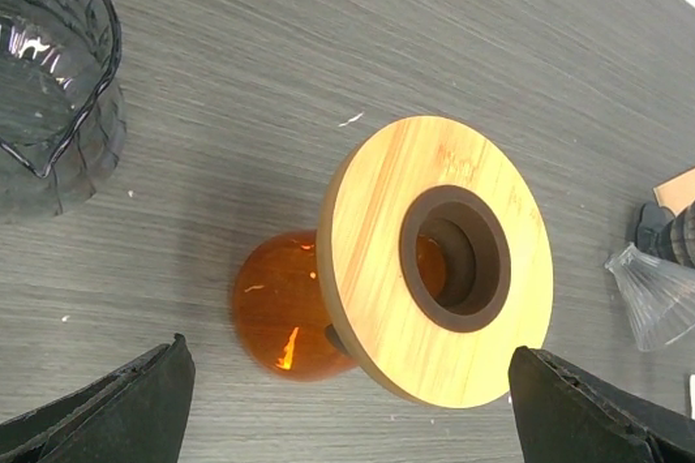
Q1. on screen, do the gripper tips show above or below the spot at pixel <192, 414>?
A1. above

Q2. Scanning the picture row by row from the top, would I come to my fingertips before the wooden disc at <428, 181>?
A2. no

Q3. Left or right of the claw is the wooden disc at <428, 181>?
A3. right

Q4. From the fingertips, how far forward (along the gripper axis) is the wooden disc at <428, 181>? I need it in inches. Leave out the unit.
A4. 3.8

